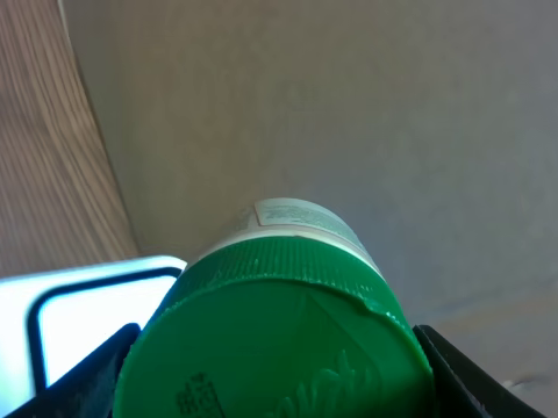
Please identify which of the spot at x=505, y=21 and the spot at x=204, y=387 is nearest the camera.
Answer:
The spot at x=204, y=387
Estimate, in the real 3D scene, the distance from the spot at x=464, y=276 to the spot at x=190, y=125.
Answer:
227 millimeters
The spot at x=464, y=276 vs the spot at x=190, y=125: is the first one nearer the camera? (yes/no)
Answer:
Yes
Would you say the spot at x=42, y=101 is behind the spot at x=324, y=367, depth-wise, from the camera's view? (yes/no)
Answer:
Yes
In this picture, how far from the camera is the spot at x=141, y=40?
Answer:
341 millimeters
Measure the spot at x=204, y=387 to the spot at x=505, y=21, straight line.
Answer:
213 millimeters
